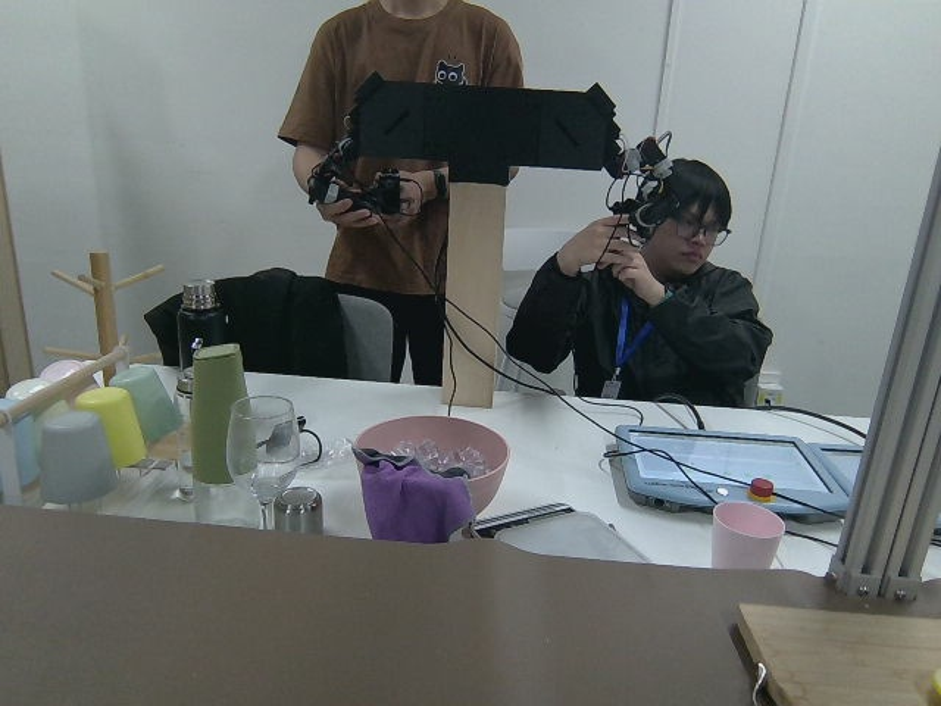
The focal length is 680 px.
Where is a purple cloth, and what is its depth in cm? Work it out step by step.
Location: (413, 506)
Edges: (364, 499), (471, 504)
Size in the image = √((471 − 364)² + (504 − 499)²) = 107 px
Physical size ≈ 12.1 cm
Depth = focal length × physical size / size in the image = 680 × 12.1 / 107 = 76.9 cm
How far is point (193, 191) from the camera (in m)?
2.47
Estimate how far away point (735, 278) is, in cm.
146.8
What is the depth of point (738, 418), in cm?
125.8
